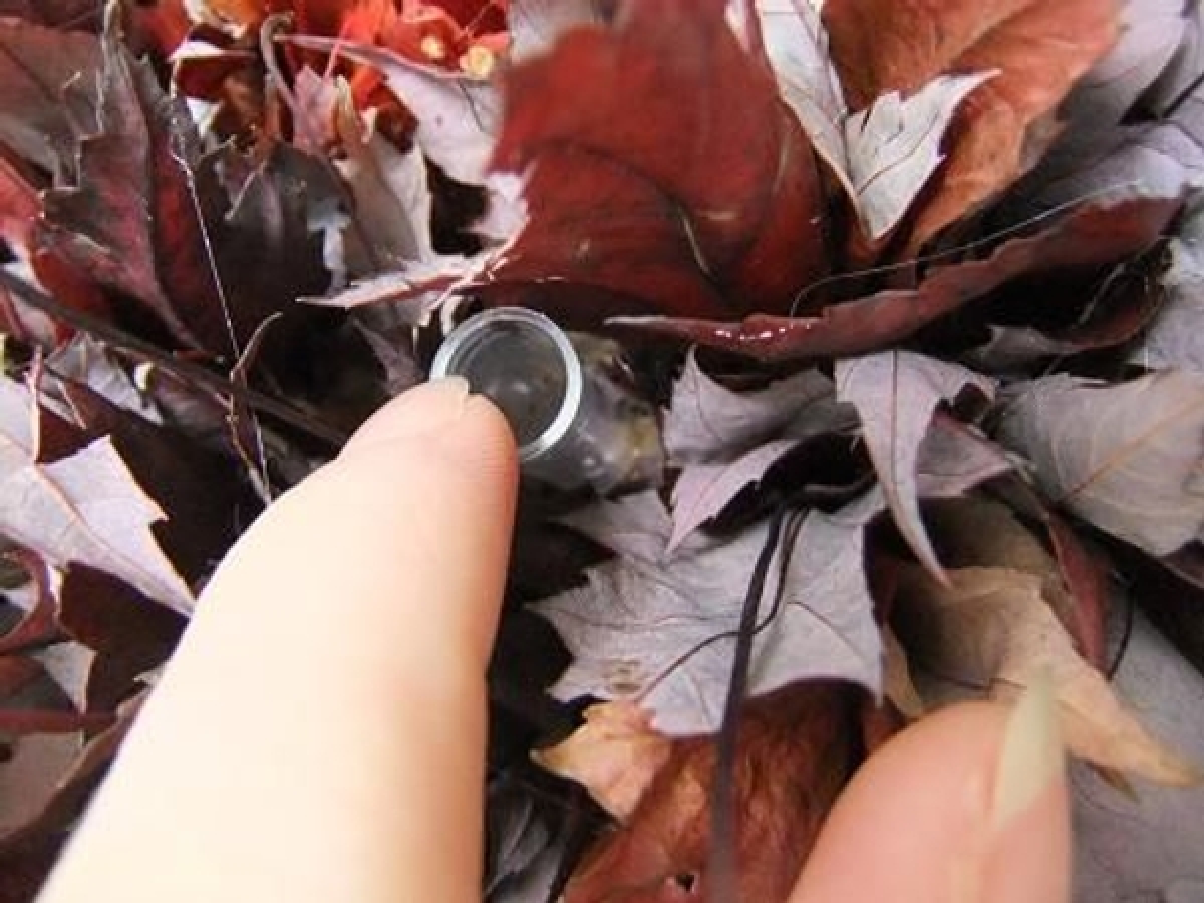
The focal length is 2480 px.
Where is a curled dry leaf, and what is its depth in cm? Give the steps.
Pixel: (1022, 651)
Endpoints: (901, 570), (1194, 779)
Apparent size = sqrt((1194 - 901)**2 + (779 - 570)**2) = 360 px
True size ~ 2.7 cm
Distance from the camera = focal length * true size / apparent size = 2480 * 2.7 / 360 = 18.6 cm
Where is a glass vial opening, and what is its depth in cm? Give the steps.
Pixel: (518, 372)
Endpoints: (466, 320), (570, 426)
Apparent size = sqrt((570 - 466)**2 + (426 - 320)**2) = 148 px
True size ~ 1.3 cm
Distance from the camera = focal length * true size / apparent size = 2480 * 1.3 / 148 = 21.8 cm
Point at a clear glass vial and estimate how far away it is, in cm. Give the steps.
Pixel: (554, 400)
Endpoints: (462, 324), (651, 482)
Apparent size = sqrt((651 - 462)**2 + (482 - 324)**2) = 246 px
True size ~ 2.1 cm
Distance from the camera = focal length * true size / apparent size = 2480 * 2.1 / 246 = 21.2 cm
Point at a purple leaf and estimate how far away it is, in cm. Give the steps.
Pixel: (932, 293)
Endpoints: (611, 322), (1176, 209)
Apparent size = sqrt((1176 - 611)**2 + (322 - 209)**2) = 576 px
True size ~ 4.4 cm
Distance from the camera = focal length * true size / apparent size = 2480 * 4.4 / 576 = 18.9 cm
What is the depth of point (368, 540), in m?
0.18
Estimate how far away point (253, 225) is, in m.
0.21
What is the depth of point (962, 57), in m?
0.19
